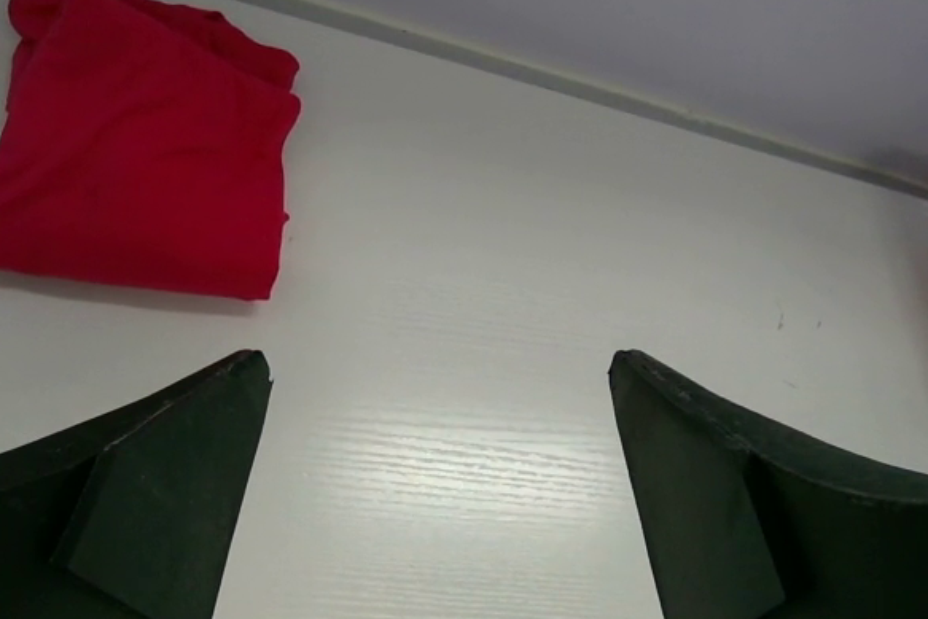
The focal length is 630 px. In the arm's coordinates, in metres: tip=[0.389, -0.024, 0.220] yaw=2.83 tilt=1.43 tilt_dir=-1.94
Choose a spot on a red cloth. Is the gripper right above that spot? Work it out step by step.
Red cloth: pixel (136, 169)
Spot straight below the gripper: (317, 517)
Offset right in the image ≈ -0.116 m
Offset up in the image ≈ 0.152 m
Image right, in the arm's axes = (cos(yaw), sin(yaw)) = (cos(2.83), sin(2.83)) = (-0.952, 0.307)
Image up, in the arm's axes = (-sin(yaw), cos(yaw)) = (-0.307, -0.952)
Move = offset right * image right + offset up * image up = -0.116 * (-0.952, 0.307) + 0.152 * (-0.307, -0.952) = (0.064, -0.180) m
New position = tip + move = (0.389, -0.024) + (0.064, -0.180) = (0.453, -0.204) m
Distance to move = sqrt(0.064^2 + (-0.180)^2) = 0.191 m
Lined up (within 0.02 m)? 0.191 >= 0.02, so no
